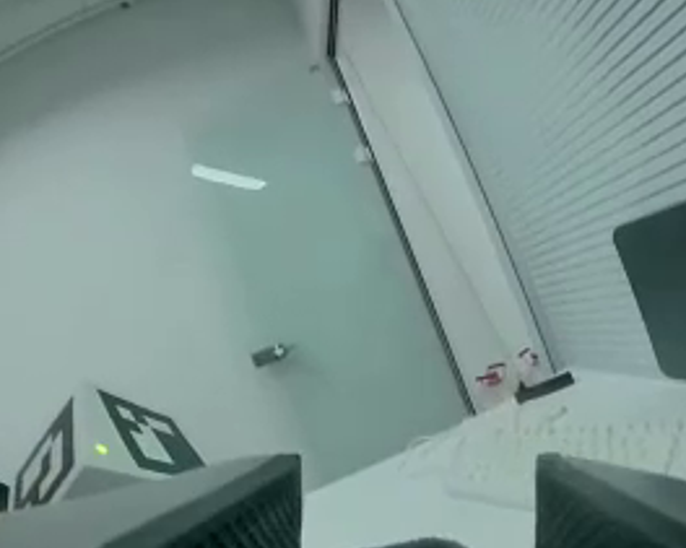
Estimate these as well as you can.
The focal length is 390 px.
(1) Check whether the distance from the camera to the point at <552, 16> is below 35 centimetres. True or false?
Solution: false
